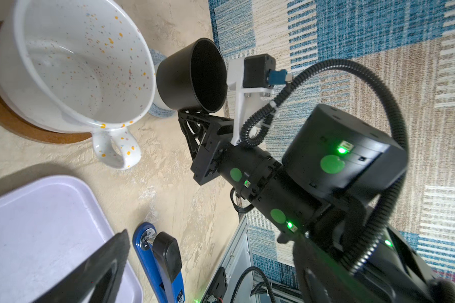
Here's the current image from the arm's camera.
<question>lateral/vertical alignment correction for the grey-blue coaster near [161, 111]
(a) right: 0.081 metres, then up: 0.007 metres (b) left: 0.081 metres, then up: 0.007 metres</question>
<answer>b</answer>
<question>What forward advance puts the fingertips level with the grey-blue coaster near [161, 111]?
(a) 0.103 metres (b) 0.495 metres (c) 1.086 metres (d) 0.225 metres</question>
<answer>d</answer>
